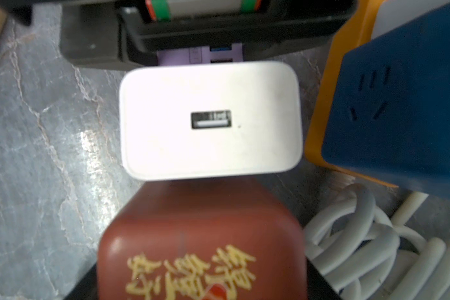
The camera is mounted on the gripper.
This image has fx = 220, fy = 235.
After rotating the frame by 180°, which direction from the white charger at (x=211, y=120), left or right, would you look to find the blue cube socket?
left
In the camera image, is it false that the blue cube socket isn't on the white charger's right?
yes
